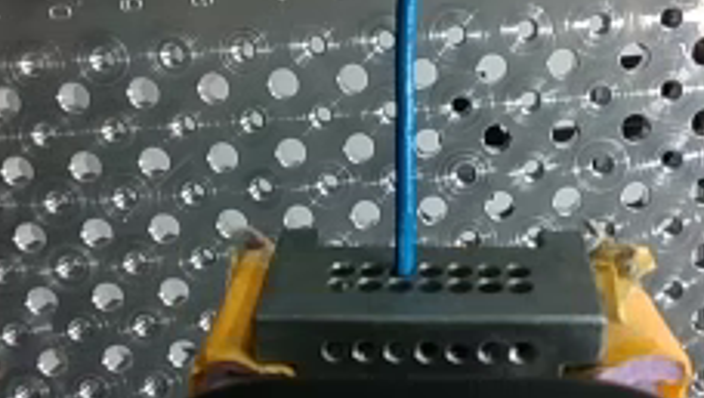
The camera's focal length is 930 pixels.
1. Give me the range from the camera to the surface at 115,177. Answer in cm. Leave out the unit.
28.3
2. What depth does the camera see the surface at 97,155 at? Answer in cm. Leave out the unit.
28.2
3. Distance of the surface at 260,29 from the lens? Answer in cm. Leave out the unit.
27.0
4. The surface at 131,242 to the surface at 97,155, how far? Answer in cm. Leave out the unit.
2.7
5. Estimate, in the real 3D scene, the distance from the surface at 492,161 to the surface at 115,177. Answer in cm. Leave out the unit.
11.1
